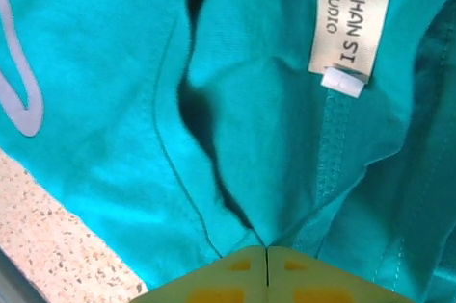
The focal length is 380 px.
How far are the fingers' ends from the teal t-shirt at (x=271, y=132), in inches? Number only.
1.4
